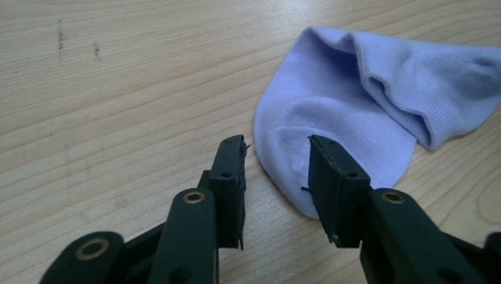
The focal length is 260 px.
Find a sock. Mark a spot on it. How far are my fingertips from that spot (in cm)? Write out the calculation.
Where the fingertips would meet: pixel (272, 159), depth ≈ 11.4 cm
Sock: pixel (378, 91), depth ≈ 12.4 cm
Forward = object depth − fingertip depth = 12.4 − 11.4 = 1.0 cm
Right of the fingertips ≈ 5.3 cm
Down from the fingertips ≈ -3.2 cm
Straight-line distance = √(forward² + right² + down²) = √(1.0² + 5.3² + (-3.2)²) = 6.3 cm
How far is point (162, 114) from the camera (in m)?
0.137
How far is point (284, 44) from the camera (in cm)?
16.3
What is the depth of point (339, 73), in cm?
13.6
